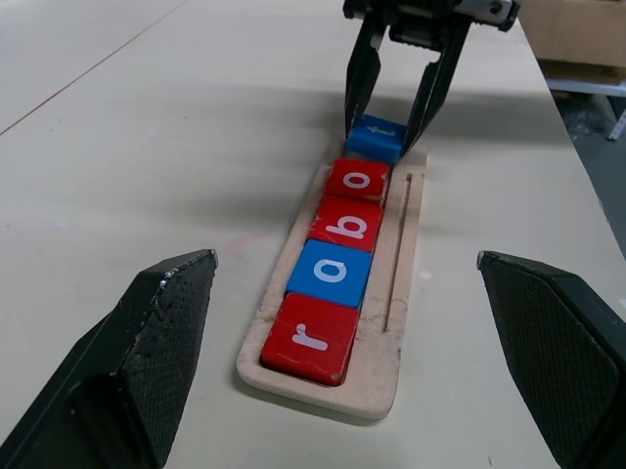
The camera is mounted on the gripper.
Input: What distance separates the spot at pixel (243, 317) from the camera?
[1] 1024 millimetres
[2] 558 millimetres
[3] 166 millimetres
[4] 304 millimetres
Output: [3] 166 millimetres
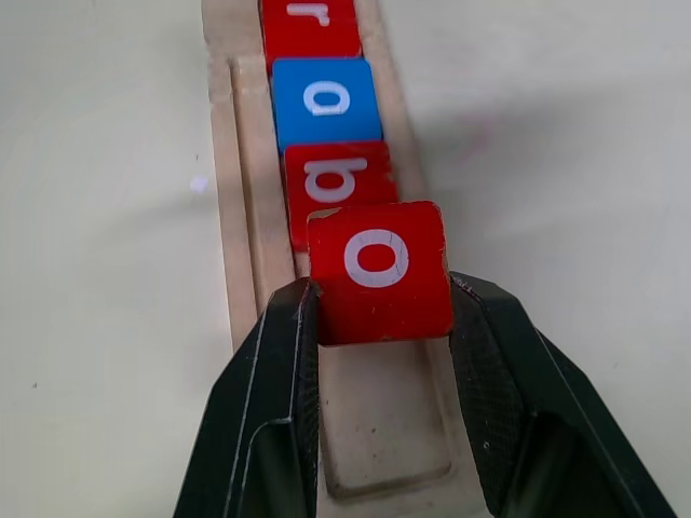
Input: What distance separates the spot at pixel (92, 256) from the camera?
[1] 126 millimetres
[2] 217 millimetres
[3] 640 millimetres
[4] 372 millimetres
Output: [1] 126 millimetres
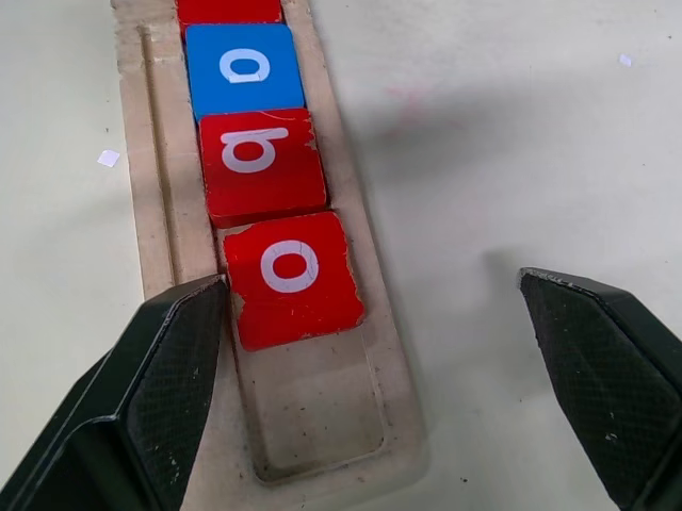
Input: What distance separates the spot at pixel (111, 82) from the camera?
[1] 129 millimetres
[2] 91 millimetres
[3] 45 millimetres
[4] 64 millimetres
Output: [1] 129 millimetres
